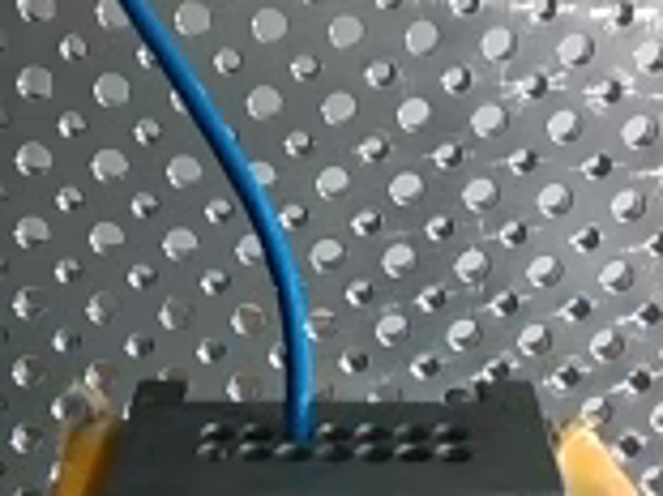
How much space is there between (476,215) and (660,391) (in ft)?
0.245

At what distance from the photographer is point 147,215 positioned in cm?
34.6

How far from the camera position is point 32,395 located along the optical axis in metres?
0.357

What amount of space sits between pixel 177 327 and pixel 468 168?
0.297 feet

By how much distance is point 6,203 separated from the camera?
13.53 inches

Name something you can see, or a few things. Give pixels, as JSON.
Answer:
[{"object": "dark connector", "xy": [335, 472]}, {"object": "blue cable", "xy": [203, 113]}]

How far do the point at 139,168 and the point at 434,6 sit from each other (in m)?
0.088

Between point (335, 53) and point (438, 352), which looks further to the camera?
point (438, 352)

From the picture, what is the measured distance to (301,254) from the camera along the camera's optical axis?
1.150 feet

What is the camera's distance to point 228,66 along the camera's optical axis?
337 mm

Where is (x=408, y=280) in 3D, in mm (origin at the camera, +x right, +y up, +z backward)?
(21, -9, -353)

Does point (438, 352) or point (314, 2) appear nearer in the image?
point (314, 2)

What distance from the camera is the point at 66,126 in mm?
339

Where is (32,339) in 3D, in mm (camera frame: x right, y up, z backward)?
(-83, -25, -353)

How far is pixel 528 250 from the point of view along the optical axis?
0.352 metres

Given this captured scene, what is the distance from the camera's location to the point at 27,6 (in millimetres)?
331
